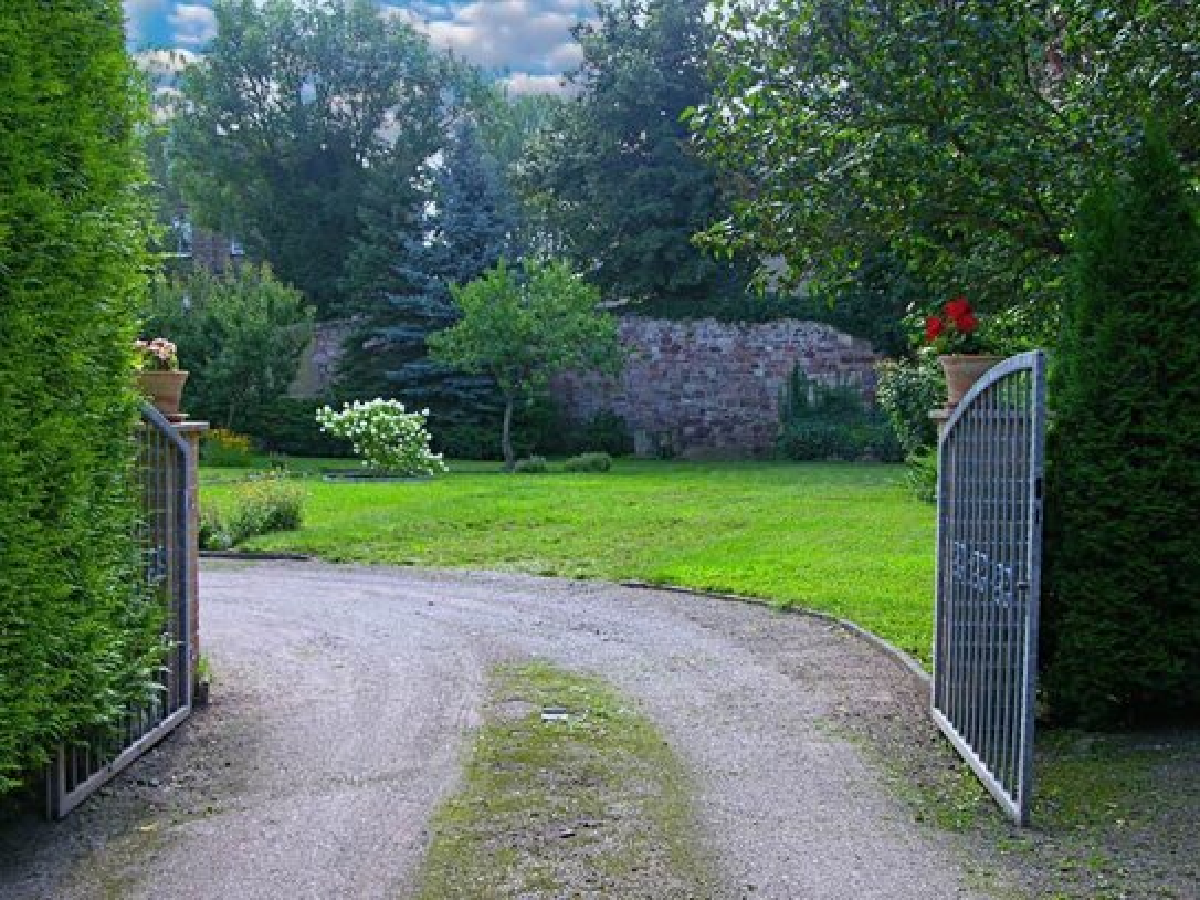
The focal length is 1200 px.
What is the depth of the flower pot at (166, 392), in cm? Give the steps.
Edge pixels: (137, 377), (188, 377)
Actual size: about 22.6 cm
Apparent size = 188 - 137 = 51 px
Distance from the camera = focal length * actual size / apparent size = 1200 * 22.6 / 51 = 531.8 cm
